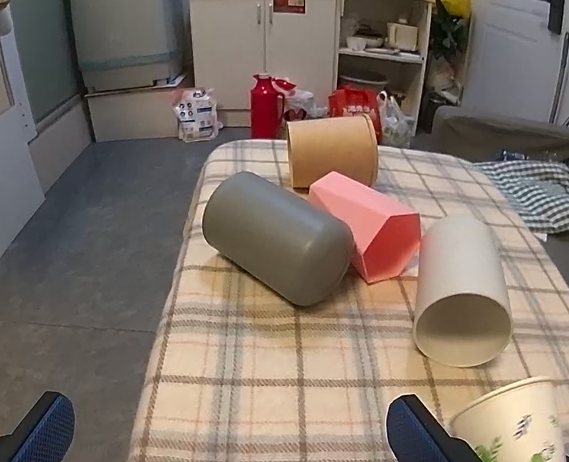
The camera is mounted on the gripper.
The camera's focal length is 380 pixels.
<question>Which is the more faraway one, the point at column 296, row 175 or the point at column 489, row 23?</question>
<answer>point at column 489, row 23</answer>
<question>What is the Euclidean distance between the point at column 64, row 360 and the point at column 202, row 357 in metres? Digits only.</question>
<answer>0.7</answer>
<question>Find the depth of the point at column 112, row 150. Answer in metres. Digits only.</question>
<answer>1.8</answer>
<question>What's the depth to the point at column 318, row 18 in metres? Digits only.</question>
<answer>1.7</answer>
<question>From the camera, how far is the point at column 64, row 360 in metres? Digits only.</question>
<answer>0.8</answer>
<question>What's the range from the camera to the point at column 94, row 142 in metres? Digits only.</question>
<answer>1.8</answer>
